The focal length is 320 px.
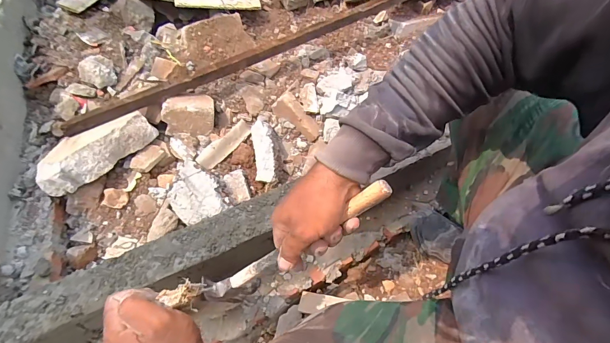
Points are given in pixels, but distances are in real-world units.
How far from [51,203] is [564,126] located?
3.462ft

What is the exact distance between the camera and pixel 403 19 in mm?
1200

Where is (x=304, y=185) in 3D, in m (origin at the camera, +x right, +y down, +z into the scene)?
(-0.001, 0.015, 0.341)

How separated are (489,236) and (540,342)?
0.434ft

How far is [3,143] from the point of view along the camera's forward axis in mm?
783

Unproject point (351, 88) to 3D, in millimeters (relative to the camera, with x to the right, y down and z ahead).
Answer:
(145, -261, 1008)

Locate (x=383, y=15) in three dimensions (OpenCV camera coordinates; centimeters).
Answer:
(29.4, -58.6, 120.4)

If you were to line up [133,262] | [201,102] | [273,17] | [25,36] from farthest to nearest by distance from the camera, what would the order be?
[273,17], [25,36], [201,102], [133,262]

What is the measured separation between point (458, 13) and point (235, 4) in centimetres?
102.2

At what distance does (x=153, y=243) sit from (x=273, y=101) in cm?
56.4

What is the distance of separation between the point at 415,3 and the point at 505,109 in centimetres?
90.4

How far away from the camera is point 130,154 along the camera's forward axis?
2.778ft

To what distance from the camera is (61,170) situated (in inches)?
28.89

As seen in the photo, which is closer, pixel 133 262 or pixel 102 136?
pixel 133 262

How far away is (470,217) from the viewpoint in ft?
1.67

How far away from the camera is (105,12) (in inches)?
42.96

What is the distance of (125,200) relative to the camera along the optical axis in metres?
0.82

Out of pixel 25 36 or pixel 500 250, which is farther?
pixel 25 36

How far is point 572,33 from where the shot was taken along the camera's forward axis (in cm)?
25.4

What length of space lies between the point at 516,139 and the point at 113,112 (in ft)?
2.92

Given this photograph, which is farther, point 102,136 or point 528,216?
point 102,136

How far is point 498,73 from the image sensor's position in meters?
0.33

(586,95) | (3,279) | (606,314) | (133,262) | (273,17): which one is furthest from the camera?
(273,17)
